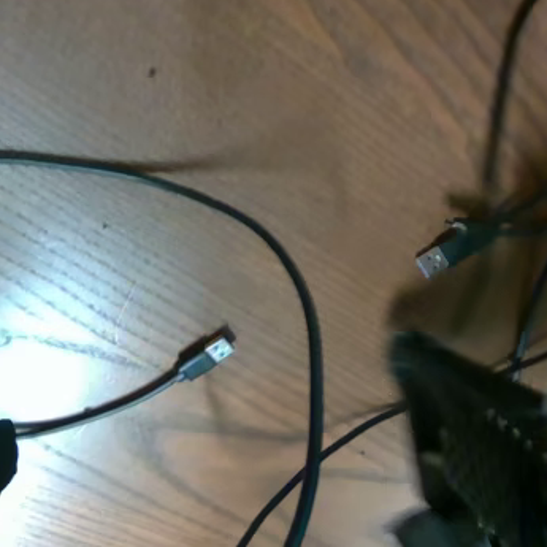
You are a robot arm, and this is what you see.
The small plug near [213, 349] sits 18.0 cm from the gripper's fingertips.
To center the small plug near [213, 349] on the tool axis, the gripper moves 1.0 cm to the left and 9.0 cm down.
